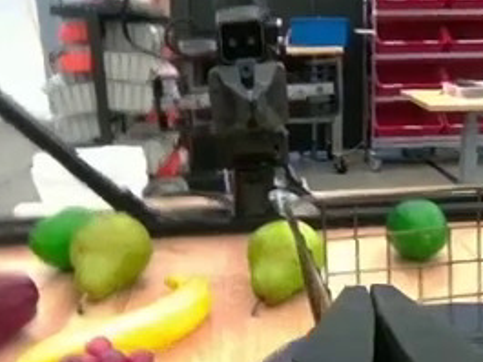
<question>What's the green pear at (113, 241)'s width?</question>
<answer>0.078 meters.</answer>
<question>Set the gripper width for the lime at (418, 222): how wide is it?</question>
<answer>0.062 meters.</answer>
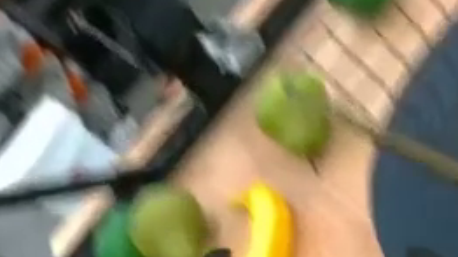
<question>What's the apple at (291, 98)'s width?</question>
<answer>0.071 meters.</answer>
